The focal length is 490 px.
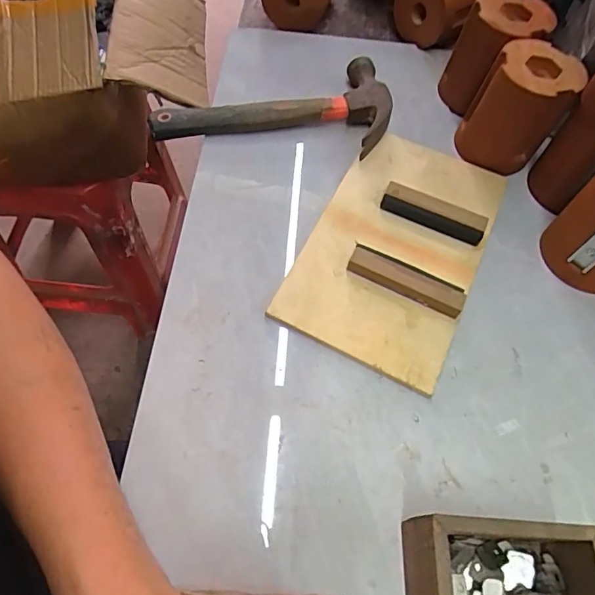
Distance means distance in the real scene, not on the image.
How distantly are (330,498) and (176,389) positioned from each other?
137mm

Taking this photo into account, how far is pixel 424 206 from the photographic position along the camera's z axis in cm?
45.3

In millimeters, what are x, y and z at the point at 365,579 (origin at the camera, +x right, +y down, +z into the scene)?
(44, 183, 334)

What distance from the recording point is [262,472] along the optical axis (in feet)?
1.163

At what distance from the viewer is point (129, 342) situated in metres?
1.120

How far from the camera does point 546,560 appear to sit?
1.112 ft

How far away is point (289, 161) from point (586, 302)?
0.990 ft

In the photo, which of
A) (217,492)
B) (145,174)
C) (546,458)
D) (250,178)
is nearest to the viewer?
(217,492)

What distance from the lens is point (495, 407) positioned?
0.395m

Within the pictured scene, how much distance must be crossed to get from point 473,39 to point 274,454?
1.449 feet

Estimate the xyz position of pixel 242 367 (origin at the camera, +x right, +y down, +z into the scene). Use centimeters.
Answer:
(-4.4, 5.5, 39.1)

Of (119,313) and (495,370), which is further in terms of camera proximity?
(119,313)

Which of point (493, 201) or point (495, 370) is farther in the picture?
point (493, 201)

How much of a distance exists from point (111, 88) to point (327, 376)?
49.4 centimetres

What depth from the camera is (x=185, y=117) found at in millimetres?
484

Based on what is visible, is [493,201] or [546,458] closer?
[546,458]

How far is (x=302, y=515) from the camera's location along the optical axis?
1.142 feet

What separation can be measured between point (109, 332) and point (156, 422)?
2.659 ft

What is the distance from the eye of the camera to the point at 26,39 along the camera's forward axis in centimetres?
59.5

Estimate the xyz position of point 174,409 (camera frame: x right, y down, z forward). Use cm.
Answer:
(-9.3, 8.3, 36.7)

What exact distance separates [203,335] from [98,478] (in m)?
0.172

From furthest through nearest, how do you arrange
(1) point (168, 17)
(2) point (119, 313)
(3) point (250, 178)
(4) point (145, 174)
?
1. (4) point (145, 174)
2. (2) point (119, 313)
3. (1) point (168, 17)
4. (3) point (250, 178)

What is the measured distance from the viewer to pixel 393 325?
411mm
